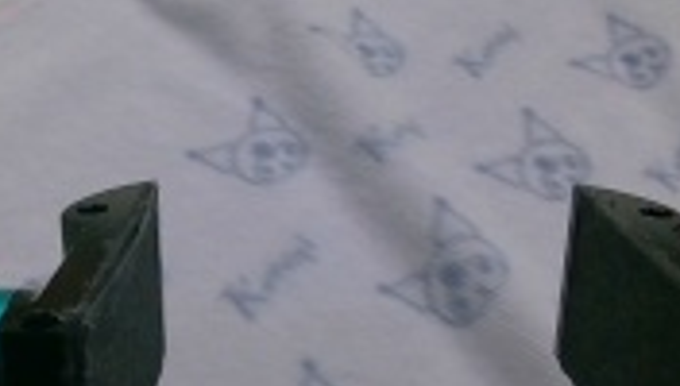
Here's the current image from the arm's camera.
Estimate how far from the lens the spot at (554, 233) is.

About 21.0 cm.

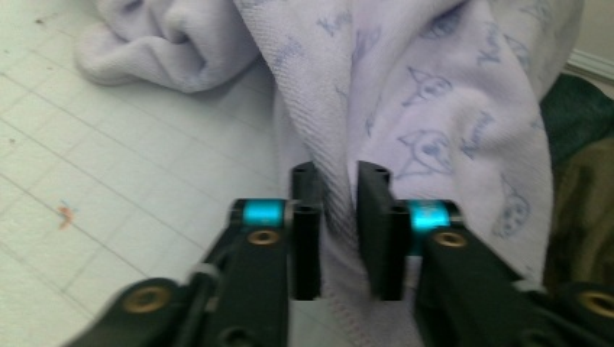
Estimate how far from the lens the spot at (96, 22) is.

About 18.7 cm.

